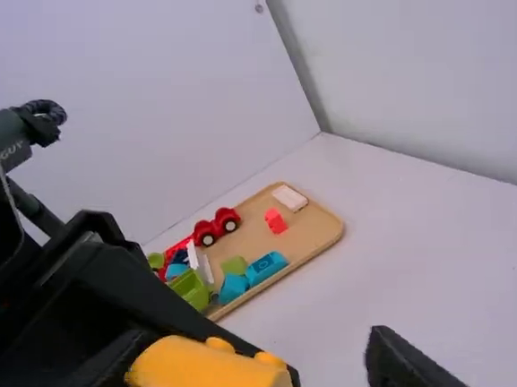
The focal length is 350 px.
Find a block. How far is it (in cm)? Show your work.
Location: (207, 380)
Opposite edges: (126, 382), (291, 382)
Size in pixels = 291 - 126 = 165 px
True size ≈ 4.0 cm
Depth = focal length × true size / size in pixels = 350 × 4.0 / 165 = 8.5 cm
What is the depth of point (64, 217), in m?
0.74
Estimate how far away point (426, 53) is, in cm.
47.4
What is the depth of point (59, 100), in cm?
66.1
